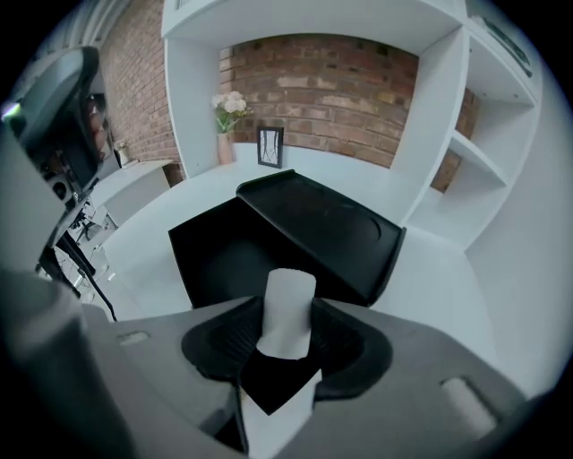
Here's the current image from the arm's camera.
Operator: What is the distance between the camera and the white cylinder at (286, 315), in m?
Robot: roughly 0.100 metres
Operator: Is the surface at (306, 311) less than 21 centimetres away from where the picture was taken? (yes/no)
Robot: yes
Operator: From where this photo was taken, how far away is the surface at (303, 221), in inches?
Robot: roughly 7.1 inches
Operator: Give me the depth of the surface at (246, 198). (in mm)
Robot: roughly 210 millimetres
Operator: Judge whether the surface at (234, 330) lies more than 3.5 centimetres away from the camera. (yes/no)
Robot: yes
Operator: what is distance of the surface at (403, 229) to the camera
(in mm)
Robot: roughly 167 millimetres
